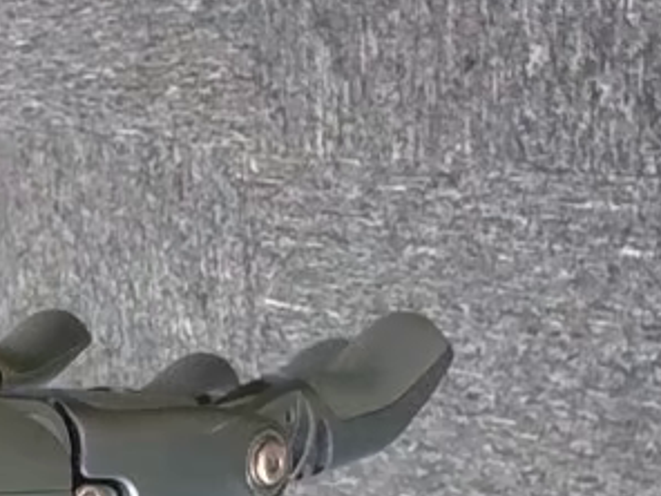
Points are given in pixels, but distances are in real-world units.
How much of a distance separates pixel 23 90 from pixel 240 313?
25.5cm

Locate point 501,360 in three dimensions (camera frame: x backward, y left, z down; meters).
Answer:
(-0.572, -0.094, 0.065)

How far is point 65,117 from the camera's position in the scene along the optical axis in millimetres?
715

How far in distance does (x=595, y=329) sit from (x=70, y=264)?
0.40 meters

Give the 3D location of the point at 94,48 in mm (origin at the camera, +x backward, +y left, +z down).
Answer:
(-681, 172, -145)

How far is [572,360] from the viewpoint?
0.55 m

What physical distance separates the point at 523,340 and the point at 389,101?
0.510 ft

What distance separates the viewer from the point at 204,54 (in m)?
0.63

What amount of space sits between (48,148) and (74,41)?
92mm

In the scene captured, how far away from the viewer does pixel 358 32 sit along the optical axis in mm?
571

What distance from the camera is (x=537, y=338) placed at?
21.98 inches

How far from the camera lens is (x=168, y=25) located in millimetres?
643

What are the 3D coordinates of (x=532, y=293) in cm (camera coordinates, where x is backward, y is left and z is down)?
(-55.3, -10.8, 2.5)

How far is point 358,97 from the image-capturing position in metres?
0.58

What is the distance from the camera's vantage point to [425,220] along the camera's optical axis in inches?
22.75

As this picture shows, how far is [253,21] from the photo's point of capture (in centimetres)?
60.7
